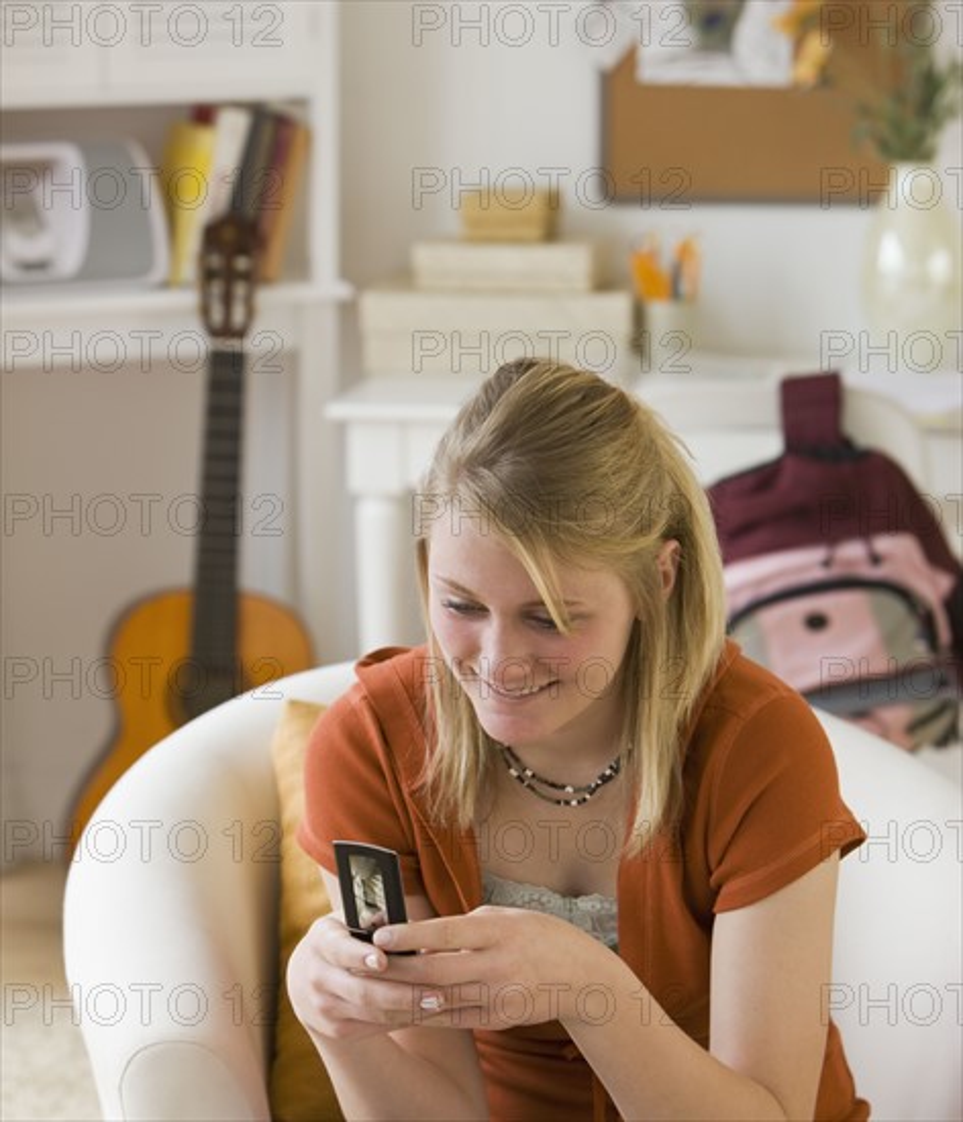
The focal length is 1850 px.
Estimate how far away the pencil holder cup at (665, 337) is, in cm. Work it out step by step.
Edges: (669, 300), (669, 372)
Actual size ≈ 10.6 cm
Apparent size = 372 − 300 = 72 px
Distance from the camera = focal length × actual size / apparent size = 1850 × 10.6 / 72 = 272.4 cm
